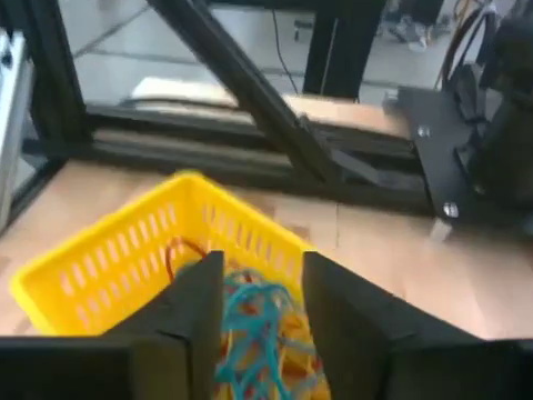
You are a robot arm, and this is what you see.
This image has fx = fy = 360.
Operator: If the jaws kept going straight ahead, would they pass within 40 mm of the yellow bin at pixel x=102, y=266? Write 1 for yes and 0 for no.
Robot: 0
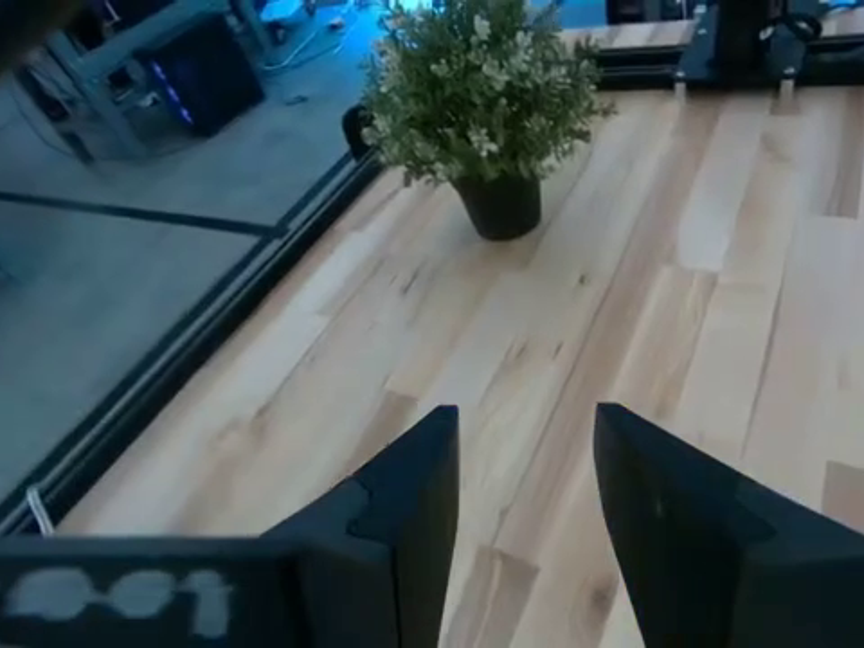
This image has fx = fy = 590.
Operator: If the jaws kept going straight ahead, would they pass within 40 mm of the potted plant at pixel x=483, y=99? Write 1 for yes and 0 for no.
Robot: 0
